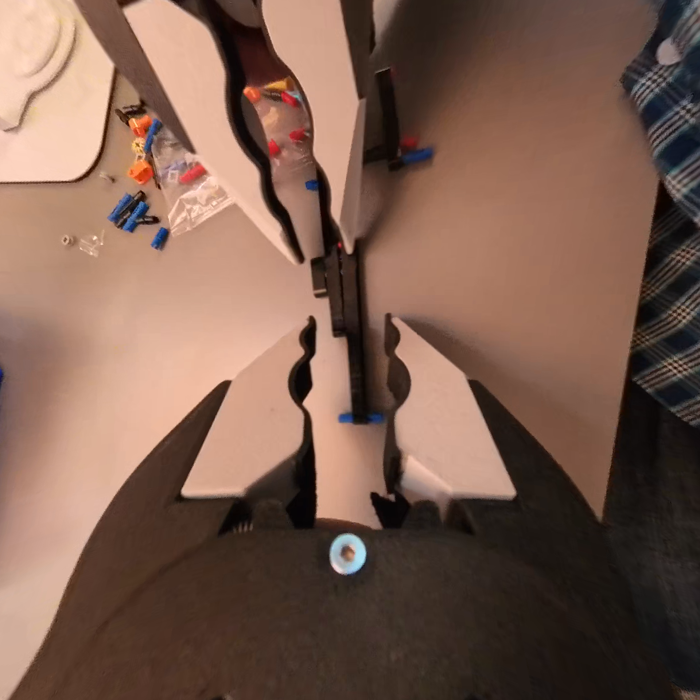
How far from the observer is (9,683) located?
8.68 inches

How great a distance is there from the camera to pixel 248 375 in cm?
9.5

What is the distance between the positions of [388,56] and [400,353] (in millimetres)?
183

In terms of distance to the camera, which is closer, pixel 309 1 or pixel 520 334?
pixel 309 1

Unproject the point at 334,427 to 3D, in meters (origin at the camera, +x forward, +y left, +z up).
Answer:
(0.166, 0.009, -0.044)

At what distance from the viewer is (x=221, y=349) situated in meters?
0.188

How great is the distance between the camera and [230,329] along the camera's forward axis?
0.187 m

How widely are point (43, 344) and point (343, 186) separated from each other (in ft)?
0.869

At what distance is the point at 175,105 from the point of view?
110 mm

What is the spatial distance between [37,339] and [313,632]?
0.309 metres

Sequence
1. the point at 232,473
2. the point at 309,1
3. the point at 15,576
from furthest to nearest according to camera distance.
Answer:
the point at 15,576, the point at 309,1, the point at 232,473

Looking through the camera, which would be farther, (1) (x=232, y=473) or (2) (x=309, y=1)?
(2) (x=309, y=1)

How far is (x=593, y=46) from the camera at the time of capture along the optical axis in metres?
0.143

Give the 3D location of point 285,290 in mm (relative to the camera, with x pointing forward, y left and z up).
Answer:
(179, 39, 36)

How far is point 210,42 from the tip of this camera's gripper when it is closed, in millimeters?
113

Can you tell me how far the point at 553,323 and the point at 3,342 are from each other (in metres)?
0.395

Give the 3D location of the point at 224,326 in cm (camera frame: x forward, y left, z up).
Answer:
(18.8, 8.1, 1.5)

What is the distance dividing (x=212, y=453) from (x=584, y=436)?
0.156m

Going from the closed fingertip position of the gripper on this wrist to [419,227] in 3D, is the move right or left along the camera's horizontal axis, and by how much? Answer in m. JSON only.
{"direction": "right", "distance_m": 0.038}

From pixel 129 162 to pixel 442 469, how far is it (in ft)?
0.950

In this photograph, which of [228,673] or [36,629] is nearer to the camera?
[228,673]

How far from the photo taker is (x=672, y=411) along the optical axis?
5.55 inches

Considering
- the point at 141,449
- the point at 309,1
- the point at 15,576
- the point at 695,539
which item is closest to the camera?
the point at 309,1

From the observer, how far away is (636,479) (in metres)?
0.140

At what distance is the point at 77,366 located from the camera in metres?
0.219

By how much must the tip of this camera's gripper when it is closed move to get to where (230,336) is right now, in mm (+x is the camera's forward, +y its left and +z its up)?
(35, 76, -7)

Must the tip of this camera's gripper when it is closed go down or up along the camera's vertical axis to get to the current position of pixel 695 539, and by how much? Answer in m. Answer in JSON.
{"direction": "down", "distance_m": 0.098}
